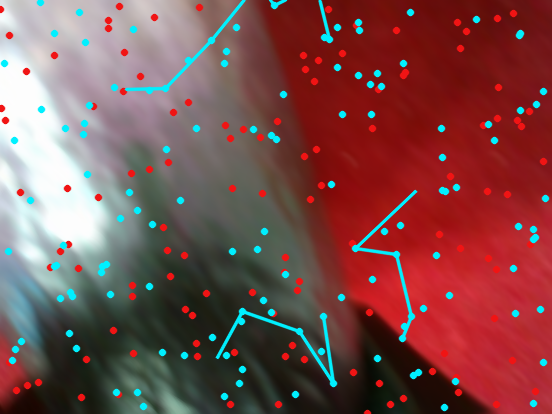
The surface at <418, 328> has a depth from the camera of 0.172 m.
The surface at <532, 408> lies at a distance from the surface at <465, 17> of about 0.148 m.
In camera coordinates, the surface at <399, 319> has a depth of 0.168 m.
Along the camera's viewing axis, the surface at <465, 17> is 0.119 m out.
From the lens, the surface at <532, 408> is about 0.210 m away.
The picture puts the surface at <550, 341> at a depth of 0.189 m.
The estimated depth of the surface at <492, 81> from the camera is 0.128 m.
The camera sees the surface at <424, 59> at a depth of 0.122 m.
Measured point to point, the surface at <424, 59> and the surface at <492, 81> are 0.017 m apart.
